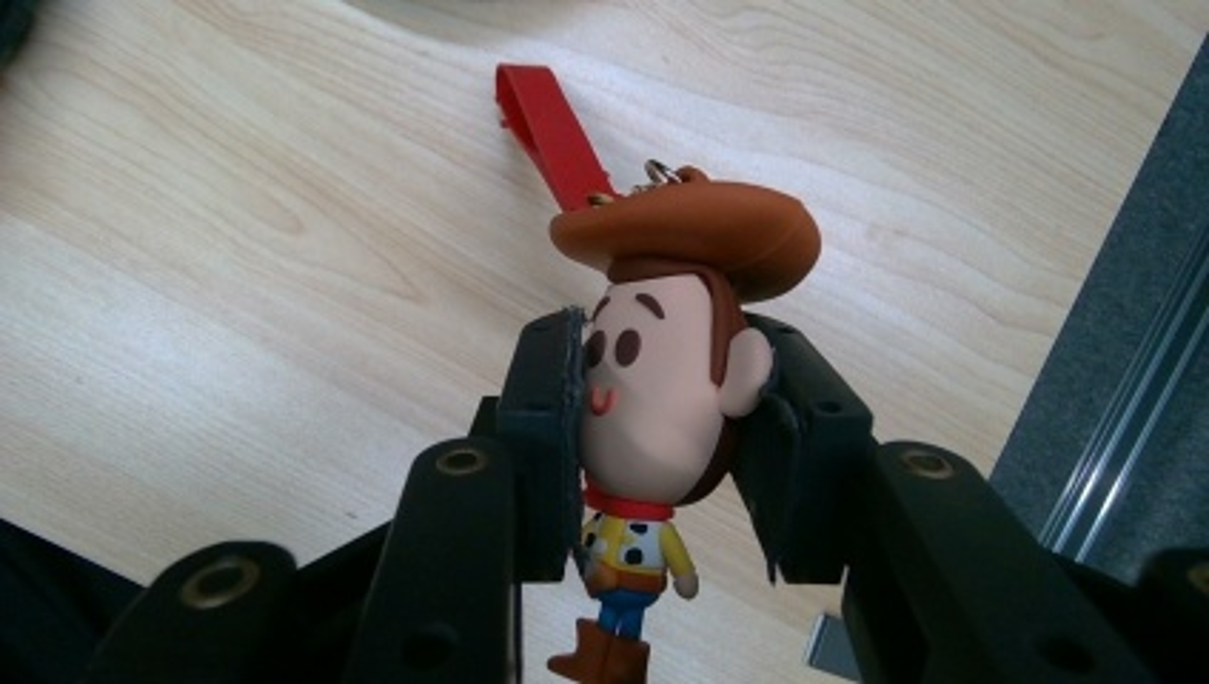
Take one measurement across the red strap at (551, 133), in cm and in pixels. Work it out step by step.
Real span ≈ 2.0 cm
Edges: (526, 148), (576, 120)
Apparent span = √((576 − 526)² + (148 − 120)²) = 57 px
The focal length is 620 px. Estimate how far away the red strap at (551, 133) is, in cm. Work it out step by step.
Depth = focal length × real span ÷ apparent span = 620 × 2.0 ÷ 57 = 21.8 cm
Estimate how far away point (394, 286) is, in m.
0.223
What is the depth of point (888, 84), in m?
0.243
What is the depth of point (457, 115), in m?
0.226
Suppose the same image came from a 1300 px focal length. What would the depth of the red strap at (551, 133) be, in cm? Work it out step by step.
Depth = focal length × real span ÷ apparent span = 1300 × 2.0 ÷ 57 = 45.6 cm
